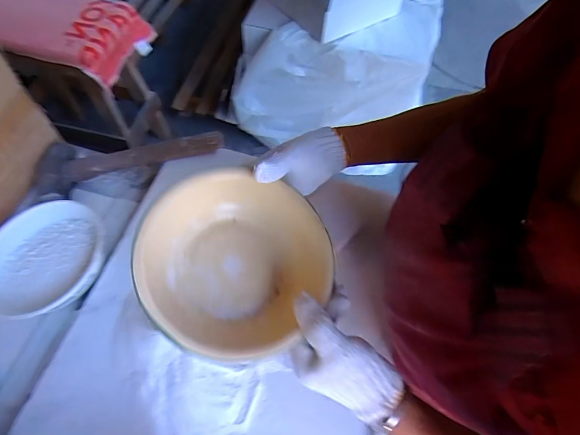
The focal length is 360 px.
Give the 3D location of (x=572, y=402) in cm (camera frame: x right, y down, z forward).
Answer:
(15.6, 10.3, 20.8)

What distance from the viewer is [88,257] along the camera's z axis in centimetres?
50.0

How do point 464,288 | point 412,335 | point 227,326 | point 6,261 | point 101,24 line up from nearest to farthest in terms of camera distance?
point 464,288 → point 227,326 → point 412,335 → point 6,261 → point 101,24

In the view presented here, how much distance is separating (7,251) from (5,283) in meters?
0.058

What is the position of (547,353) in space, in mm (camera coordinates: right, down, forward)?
(149, 78, 216)

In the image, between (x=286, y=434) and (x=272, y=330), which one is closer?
(x=272, y=330)

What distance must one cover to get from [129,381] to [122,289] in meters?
0.122

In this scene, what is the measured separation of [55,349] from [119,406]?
0.372 feet

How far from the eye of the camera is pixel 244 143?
6.009ft

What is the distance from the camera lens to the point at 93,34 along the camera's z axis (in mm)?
1166

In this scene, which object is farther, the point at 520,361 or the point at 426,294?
the point at 426,294

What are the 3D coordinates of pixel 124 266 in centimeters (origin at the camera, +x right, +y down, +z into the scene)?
(-23.7, 7.0, 50.5)

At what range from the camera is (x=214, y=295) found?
14.60 inches

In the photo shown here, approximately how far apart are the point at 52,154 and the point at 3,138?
0.092m

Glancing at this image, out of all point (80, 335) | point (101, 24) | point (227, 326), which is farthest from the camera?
point (101, 24)

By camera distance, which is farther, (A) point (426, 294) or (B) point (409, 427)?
(A) point (426, 294)

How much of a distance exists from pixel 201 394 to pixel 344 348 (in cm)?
20.3

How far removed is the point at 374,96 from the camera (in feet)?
4.653

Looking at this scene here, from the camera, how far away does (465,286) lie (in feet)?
0.990

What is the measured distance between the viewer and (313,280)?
38.9cm

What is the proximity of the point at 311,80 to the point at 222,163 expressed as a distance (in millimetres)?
1061

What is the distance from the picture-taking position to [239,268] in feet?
1.304

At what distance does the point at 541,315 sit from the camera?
0.728 feet
